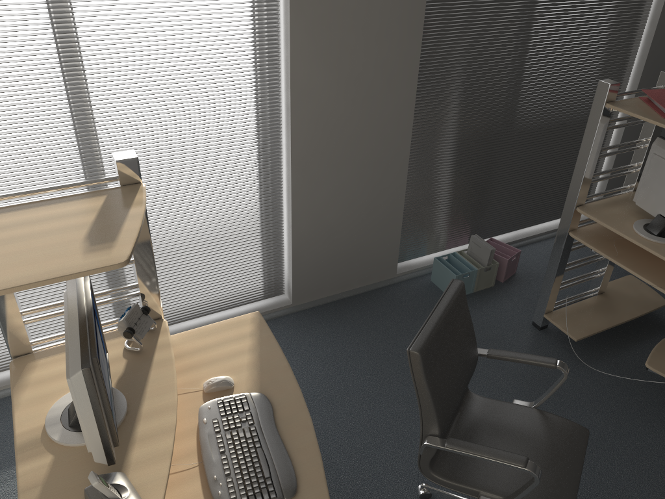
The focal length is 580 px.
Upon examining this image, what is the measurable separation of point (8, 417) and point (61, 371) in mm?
1255

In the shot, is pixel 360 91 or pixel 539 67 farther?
pixel 539 67

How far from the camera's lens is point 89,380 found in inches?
57.4

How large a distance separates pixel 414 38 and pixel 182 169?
57.2 inches

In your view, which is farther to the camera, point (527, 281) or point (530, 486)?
point (527, 281)

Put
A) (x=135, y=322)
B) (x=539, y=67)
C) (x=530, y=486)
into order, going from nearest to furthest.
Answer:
(x=530, y=486) → (x=135, y=322) → (x=539, y=67)

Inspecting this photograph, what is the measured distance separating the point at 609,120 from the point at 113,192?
2.43 metres

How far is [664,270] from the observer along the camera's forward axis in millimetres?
2943

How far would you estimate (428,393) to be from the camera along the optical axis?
6.46 ft

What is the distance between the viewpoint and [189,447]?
1.94 metres

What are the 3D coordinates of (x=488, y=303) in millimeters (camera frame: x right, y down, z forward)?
(1052, 361, 3879)

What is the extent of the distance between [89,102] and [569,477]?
254 cm

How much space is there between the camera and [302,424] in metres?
2.03

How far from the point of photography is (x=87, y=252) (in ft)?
5.17

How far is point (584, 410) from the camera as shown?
122 inches

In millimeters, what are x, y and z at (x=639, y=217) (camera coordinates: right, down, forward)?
(1647, -169, 3084)

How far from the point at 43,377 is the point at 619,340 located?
3.22 m

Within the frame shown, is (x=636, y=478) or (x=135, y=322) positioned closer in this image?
(x=135, y=322)

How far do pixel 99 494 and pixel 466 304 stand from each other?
4.74ft

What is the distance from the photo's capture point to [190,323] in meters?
3.52

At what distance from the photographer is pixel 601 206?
3.19m

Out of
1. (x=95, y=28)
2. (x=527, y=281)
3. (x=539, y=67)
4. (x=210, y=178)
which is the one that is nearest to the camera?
(x=95, y=28)

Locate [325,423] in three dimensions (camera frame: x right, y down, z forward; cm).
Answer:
(-4, 90, 297)
